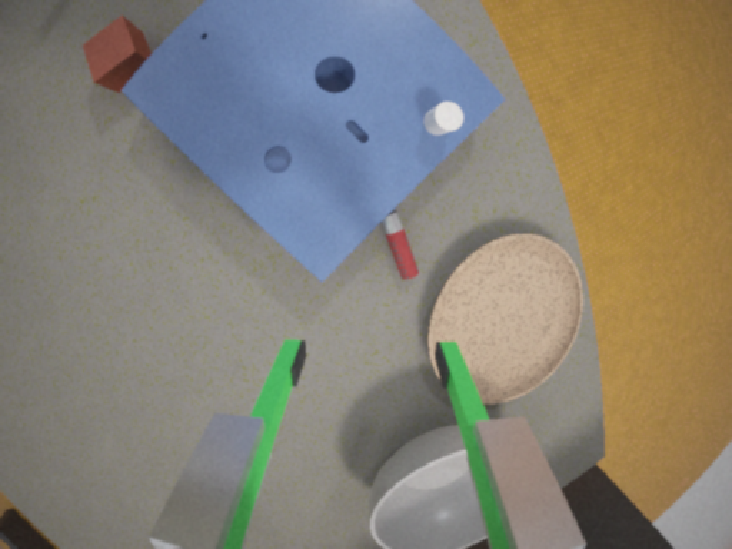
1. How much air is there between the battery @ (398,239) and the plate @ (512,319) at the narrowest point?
0.8 inches
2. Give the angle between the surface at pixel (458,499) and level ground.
45°
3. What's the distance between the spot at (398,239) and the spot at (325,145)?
3.4 inches
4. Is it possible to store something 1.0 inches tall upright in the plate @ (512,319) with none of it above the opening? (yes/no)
no
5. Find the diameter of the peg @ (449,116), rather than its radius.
0.7 inches
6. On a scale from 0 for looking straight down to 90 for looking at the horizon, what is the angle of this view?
16°
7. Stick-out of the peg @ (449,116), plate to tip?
0.9 inches
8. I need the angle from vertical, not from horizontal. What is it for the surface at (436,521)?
29°
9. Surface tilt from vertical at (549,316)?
90°
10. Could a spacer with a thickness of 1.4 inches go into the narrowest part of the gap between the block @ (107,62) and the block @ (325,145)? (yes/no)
no
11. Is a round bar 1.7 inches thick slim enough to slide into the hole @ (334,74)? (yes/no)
no
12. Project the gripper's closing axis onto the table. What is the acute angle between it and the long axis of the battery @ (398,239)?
69°
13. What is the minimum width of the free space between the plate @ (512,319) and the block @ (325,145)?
2.8 inches
